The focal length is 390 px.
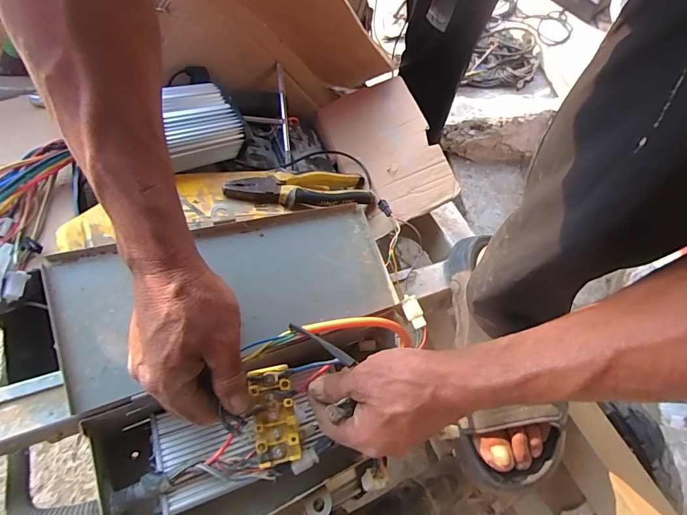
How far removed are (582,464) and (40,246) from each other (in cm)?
58.3

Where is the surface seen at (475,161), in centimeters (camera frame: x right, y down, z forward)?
(36.9, -27.0, 109.2)

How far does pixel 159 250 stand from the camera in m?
0.26

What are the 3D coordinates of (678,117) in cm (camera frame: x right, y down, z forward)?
(14.2, -5.9, 16.5)

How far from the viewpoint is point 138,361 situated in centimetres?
26.0

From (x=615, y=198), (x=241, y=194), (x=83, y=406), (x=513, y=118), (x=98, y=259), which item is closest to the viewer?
(x=615, y=198)

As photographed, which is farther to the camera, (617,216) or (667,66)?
(617,216)

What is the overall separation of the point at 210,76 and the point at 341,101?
20.6 cm

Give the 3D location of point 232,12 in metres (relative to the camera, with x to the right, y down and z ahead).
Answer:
(-0.141, -0.310, 0.492)

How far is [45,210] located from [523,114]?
103.3 centimetres

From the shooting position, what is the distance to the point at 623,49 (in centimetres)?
19.5

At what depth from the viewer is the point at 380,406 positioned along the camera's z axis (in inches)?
10.83

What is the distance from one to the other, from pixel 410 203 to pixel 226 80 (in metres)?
0.31

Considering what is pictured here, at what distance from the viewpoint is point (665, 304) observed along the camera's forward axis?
0.21 meters

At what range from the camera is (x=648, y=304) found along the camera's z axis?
223 mm

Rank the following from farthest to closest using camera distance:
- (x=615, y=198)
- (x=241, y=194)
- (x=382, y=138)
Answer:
1. (x=382, y=138)
2. (x=241, y=194)
3. (x=615, y=198)

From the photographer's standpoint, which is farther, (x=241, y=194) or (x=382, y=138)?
(x=382, y=138)

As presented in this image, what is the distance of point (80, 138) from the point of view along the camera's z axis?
0.777 feet

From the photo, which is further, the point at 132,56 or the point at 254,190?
the point at 254,190

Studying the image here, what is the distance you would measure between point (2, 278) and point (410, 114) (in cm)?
50.7

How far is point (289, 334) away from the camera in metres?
0.34

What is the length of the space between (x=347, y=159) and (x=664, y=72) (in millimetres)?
425

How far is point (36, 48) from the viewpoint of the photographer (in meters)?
0.22
